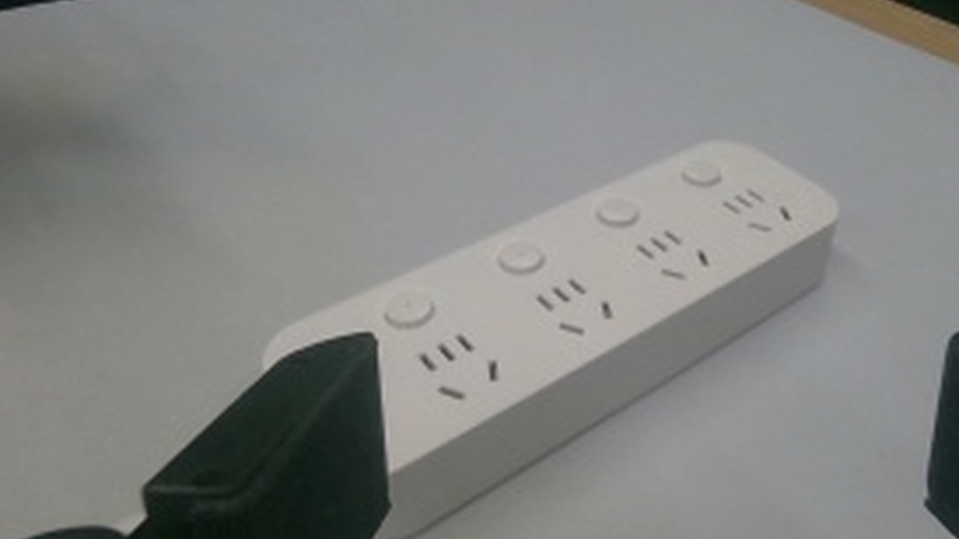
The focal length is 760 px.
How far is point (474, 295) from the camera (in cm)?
23.6
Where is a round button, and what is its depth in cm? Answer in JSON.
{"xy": [411, 306], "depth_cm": 22.9}
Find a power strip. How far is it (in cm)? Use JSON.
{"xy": [561, 316], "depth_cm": 23.0}
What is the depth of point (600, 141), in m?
0.363
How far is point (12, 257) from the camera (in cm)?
29.4
